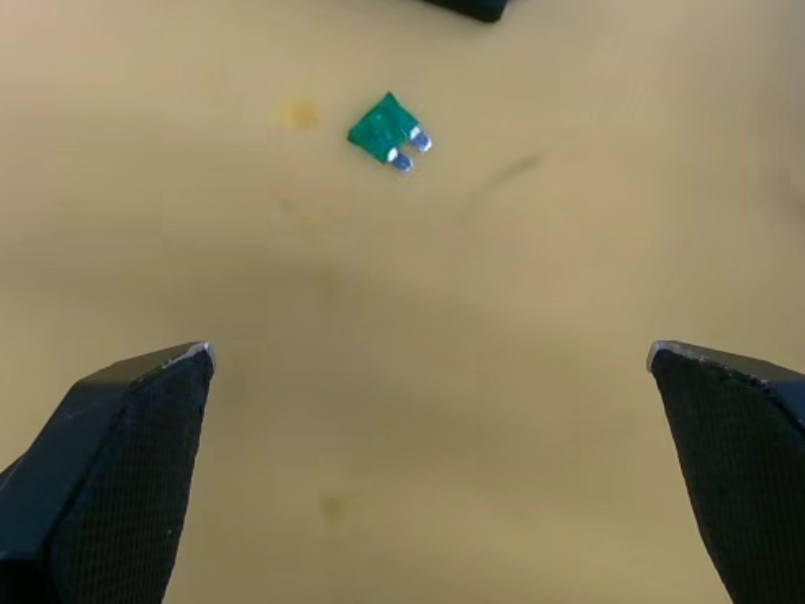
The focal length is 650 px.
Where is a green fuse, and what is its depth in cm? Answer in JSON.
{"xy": [388, 131], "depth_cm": 18.0}
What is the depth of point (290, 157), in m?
0.174
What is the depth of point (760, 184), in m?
0.196
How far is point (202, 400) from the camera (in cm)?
9.8
